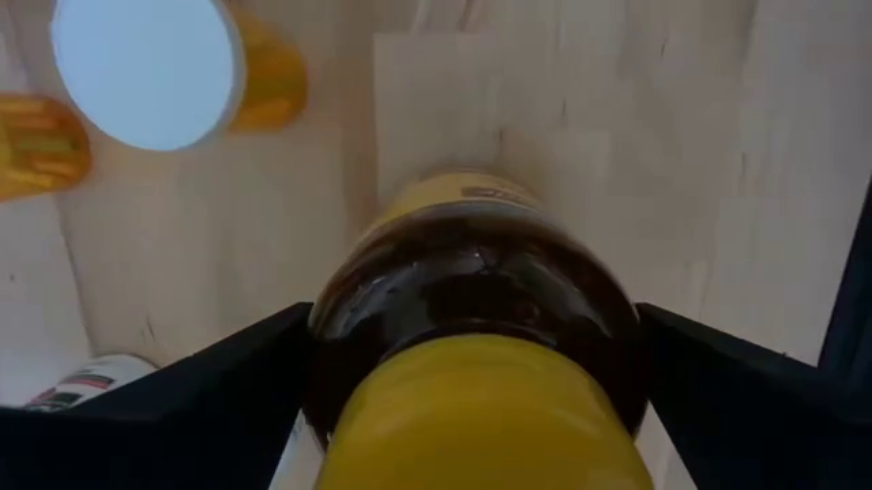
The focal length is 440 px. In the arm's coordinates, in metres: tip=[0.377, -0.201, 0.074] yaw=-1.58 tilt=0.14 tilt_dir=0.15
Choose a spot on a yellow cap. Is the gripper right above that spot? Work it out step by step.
Yellow cap: pixel (477, 414)
Spot straight below the gripper: (467, 251)
Gap right in the image: about -0.004 m
Gap up in the image: about 0.010 m (as if seen from straight overhead; perspective puts the point's pixel below the landing spot)
Image right, in the arm's axes = (cos(yaw), sin(yaw)) = (cos(-1.58), sin(-1.58)) = (-0.009, -1.000)
Image up, in the arm's axes = (-sin(yaw), cos(yaw)) = (1.000, -0.009)
Move = gap right * image right + gap up * image up = -0.004 * (-0.009, -1.000) + 0.010 * (1.000, -0.009) = (0.010, 0.004) m
New position = tip + move = (0.377, -0.201) + (0.010, 0.004) = (0.387, -0.197) m
Distance to move = sqrt(0.010^2 + 0.004^2) = 0.011 m
Lined up (within 0.02 m)? 0.011 < 0.02, so yes
